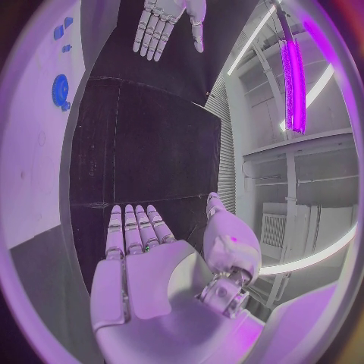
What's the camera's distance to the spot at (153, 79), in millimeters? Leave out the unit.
689
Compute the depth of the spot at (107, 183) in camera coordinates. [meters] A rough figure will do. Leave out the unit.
0.62
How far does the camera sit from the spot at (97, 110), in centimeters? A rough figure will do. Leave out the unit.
55
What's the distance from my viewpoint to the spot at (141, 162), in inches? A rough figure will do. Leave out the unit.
29
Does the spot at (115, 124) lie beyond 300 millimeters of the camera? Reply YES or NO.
YES
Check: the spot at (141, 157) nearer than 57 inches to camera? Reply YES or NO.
YES
